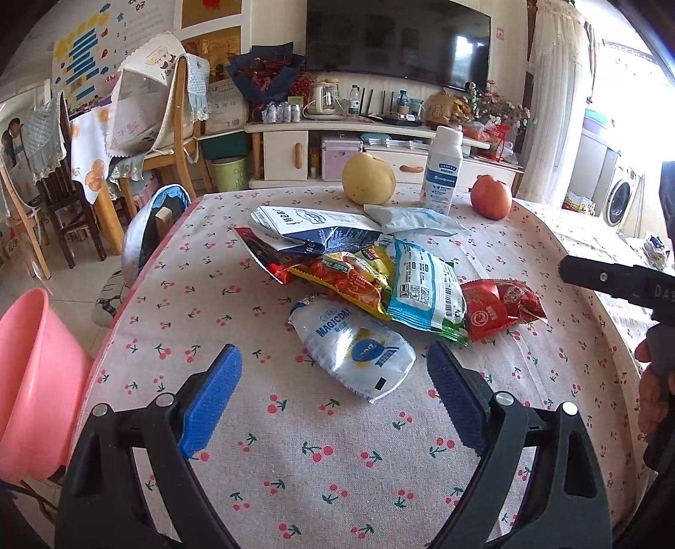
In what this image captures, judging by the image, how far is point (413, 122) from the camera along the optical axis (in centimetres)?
128.0

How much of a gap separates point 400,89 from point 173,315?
175.0 centimetres

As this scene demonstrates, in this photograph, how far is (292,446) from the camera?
131 mm

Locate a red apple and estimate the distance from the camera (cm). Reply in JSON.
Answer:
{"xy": [492, 197], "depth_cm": 35.4}

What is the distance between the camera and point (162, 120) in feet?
2.898

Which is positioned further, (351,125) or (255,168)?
(255,168)

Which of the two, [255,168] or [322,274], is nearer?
[322,274]

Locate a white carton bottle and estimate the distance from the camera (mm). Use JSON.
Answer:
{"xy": [441, 171], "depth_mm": 326}

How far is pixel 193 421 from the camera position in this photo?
62 mm

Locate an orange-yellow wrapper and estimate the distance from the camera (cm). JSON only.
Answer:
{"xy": [350, 281], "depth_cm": 19.0}

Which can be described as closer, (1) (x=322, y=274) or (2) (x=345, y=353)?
(2) (x=345, y=353)

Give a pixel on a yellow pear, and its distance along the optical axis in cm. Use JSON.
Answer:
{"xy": [368, 178], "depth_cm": 34.1}

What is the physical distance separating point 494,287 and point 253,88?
4.675 feet

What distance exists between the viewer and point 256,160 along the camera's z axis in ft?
4.291

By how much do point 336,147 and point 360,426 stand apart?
1.342 metres

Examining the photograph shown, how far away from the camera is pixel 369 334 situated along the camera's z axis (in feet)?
0.602

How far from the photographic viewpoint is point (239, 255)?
0.276m

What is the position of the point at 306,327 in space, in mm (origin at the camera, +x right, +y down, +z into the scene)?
(-20, 36, 181)

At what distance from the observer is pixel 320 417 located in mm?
147

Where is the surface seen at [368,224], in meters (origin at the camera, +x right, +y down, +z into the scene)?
(0.035, -0.053, 0.259)

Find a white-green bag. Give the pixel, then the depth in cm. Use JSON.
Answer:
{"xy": [426, 287], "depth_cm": 20.0}

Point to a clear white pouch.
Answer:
(359,353)

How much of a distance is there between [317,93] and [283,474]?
145.5 cm
